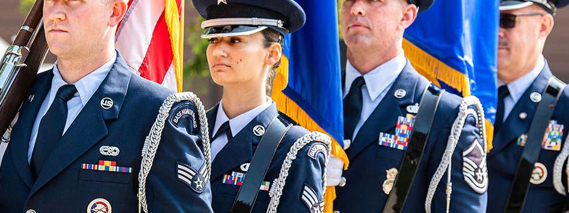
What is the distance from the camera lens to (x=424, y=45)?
8826 millimetres

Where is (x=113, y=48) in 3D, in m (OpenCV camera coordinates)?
(-0.47, -0.16, 6.00)

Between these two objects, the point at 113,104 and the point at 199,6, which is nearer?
the point at 113,104

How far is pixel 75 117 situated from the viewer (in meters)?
5.76

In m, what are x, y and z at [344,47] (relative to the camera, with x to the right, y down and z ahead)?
(0.33, -0.33, 12.12)

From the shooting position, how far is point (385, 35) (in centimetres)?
758

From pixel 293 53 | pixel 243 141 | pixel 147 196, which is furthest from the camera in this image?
pixel 293 53

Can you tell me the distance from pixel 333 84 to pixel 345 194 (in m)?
0.40

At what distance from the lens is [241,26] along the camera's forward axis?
21.5 ft

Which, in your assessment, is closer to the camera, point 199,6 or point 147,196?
point 147,196

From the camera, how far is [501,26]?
9.09 m

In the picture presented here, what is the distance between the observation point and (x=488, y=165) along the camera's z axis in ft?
28.1

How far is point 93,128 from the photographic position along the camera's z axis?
5.68 meters

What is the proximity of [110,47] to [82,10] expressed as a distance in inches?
10.7

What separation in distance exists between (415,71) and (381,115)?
34cm

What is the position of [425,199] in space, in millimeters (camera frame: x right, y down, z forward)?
(480, 317, 7378)

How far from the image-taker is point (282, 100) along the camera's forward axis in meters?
7.77

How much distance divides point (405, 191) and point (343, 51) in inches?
185

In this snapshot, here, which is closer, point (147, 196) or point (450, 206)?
point (147, 196)

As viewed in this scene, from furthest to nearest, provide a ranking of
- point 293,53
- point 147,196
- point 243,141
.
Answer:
point 293,53 > point 243,141 > point 147,196

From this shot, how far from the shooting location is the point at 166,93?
592 centimetres

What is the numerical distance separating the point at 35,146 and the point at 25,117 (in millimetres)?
177

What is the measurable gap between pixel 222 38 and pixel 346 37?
1135 mm
